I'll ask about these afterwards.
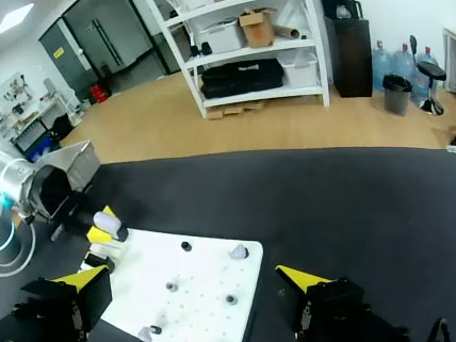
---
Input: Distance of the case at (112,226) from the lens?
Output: 0.305m.
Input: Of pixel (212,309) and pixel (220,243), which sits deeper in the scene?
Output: Pixel (220,243).
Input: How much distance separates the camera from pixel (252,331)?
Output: 0.199m.
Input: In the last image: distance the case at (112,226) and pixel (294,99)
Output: 1.969m.
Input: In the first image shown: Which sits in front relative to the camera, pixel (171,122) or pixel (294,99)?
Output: Pixel (294,99).
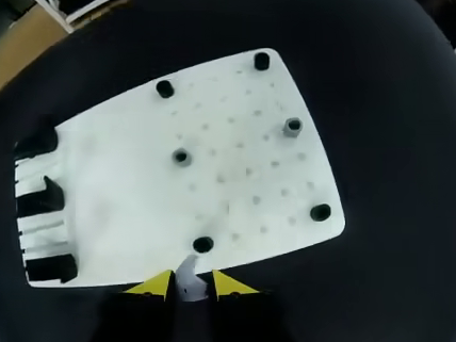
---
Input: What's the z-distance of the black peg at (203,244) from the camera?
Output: 0.139m.
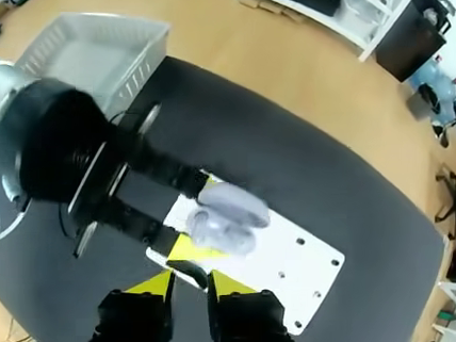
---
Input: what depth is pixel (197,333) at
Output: 0.292m.
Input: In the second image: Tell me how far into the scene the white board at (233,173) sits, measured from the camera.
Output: 0.155m.
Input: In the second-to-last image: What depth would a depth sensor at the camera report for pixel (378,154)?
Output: 0.157m.
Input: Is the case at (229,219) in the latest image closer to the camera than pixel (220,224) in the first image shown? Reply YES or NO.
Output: YES.
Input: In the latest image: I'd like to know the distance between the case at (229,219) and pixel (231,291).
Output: 0.062m.
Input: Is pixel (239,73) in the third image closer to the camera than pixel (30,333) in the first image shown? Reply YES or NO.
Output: NO.
